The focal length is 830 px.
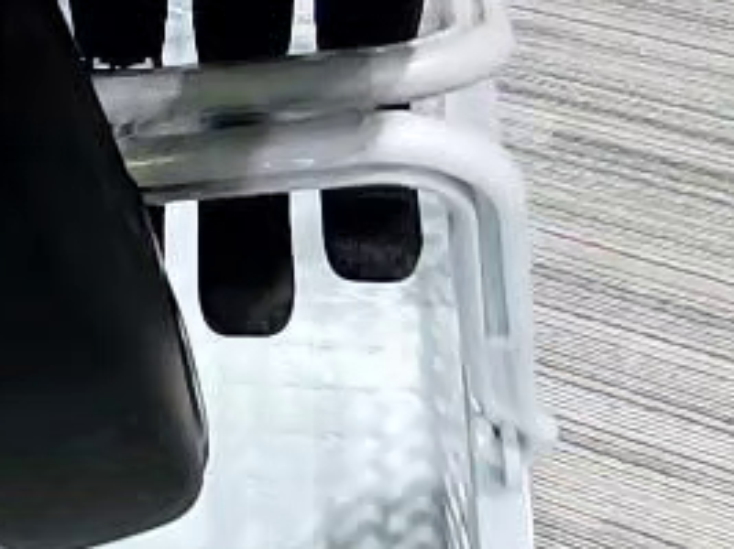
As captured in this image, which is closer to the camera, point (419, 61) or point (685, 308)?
point (419, 61)

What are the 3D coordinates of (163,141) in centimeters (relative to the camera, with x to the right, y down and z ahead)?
(-2.6, -1.7, 10.3)

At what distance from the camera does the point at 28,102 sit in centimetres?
5.7

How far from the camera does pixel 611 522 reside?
65.4 centimetres

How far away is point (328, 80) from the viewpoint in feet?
0.360

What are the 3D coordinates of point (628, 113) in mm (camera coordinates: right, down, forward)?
(230, -149, 809)

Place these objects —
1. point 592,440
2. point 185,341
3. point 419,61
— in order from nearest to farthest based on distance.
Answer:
point 185,341 < point 419,61 < point 592,440

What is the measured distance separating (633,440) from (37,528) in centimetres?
63.9

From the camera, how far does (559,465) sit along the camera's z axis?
66.7 centimetres

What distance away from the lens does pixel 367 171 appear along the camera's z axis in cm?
11.0

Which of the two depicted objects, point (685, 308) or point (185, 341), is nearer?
point (185, 341)

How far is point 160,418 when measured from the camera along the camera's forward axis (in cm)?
8.5

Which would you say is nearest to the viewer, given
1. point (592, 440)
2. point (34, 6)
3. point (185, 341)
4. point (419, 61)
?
point (34, 6)

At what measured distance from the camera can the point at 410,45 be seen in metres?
0.111

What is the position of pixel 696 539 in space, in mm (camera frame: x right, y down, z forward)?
(216, 176, 658)

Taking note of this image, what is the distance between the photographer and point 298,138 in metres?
0.108

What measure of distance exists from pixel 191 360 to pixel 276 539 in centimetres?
36.3

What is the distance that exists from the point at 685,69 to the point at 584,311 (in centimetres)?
27.8

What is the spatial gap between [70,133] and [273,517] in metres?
0.400

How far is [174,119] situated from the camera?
0.341ft

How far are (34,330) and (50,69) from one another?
0.022 meters

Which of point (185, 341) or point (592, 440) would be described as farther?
point (592, 440)

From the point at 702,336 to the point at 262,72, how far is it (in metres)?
0.673
